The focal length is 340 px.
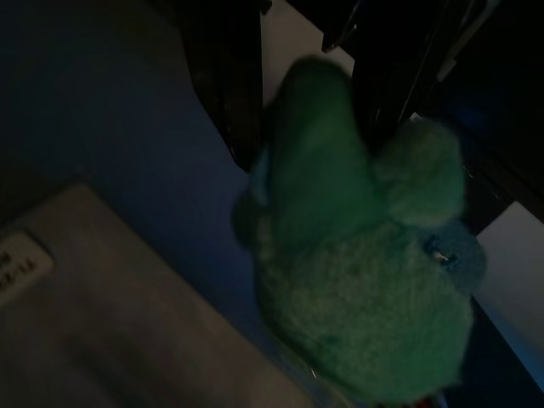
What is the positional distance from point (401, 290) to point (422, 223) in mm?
15

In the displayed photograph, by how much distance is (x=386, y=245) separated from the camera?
72mm

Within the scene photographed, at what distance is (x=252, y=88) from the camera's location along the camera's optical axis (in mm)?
72

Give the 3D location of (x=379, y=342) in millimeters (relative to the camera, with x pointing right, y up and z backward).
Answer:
(23, -29, -73)

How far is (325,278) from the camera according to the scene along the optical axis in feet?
0.233

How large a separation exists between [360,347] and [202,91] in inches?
2.57

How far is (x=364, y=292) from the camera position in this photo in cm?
7.1

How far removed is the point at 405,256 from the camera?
0.073m

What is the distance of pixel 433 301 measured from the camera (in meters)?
0.076

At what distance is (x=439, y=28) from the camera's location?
0.215 ft

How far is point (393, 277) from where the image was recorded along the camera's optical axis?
7.2 centimetres

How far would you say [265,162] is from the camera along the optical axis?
0.248ft

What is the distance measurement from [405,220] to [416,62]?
33mm

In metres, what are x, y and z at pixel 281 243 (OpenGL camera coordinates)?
(0.002, -0.007, -0.074)

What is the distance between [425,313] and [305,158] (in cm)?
4.4

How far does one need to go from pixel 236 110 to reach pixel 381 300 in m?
0.051

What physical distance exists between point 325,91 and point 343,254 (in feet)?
0.115

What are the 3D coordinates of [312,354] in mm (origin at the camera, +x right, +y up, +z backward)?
(9, -32, -75)
